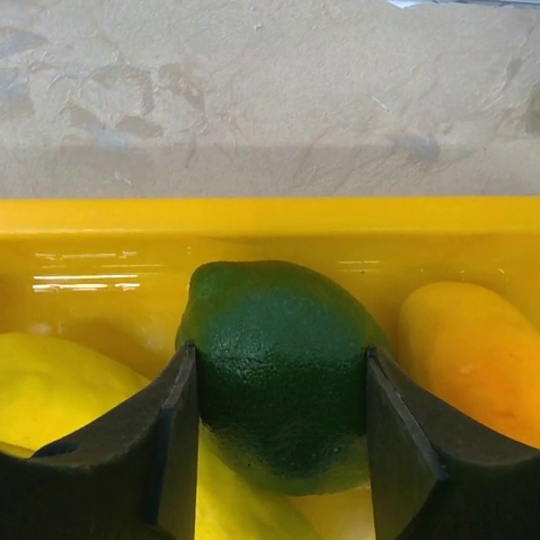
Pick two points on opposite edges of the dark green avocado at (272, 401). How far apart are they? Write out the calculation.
Physical size: about 6.4 cm
Endpoints: (260, 486), (294, 263)
Apparent size = sqrt((294 - 260)^2 + (486 - 263)^2) = 226 px
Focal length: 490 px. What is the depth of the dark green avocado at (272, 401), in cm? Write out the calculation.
Distance = focal length * physical size / apparent size = 490 * 6.4 / 226 = 13.9 cm
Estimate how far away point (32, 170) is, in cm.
20.1
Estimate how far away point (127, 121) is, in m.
0.206
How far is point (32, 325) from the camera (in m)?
0.192
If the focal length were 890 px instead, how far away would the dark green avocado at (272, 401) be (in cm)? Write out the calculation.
Distance = focal length * physical size / apparent size = 890 * 6.4 / 226 = 25.2 cm
